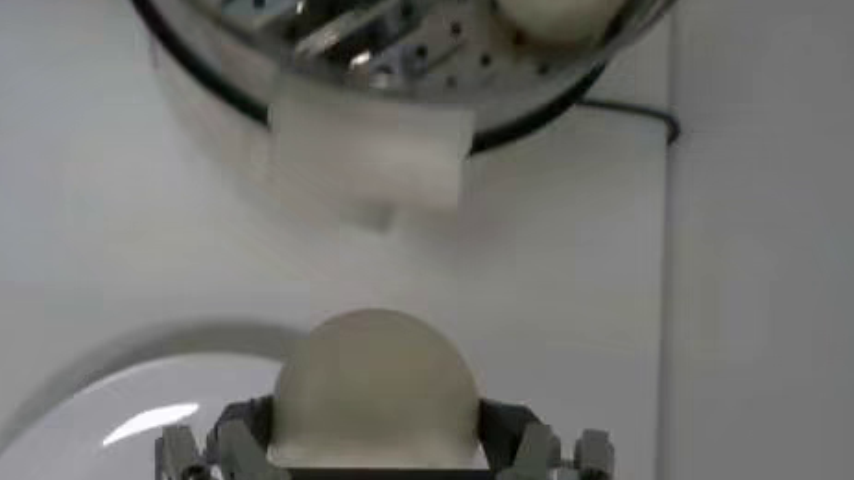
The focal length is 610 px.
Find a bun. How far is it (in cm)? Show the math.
Pixel: (371, 388)
Endpoints: (275, 388), (476, 388)
Size in pixels = 476 − 275 = 201 px
Physical size ≈ 7.8 cm
Depth = focal length × physical size ÷ size in pixels = 610 × 7.8 ÷ 201 = 23.7 cm
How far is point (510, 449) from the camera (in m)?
0.194
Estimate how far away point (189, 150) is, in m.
0.438
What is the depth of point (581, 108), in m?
0.494
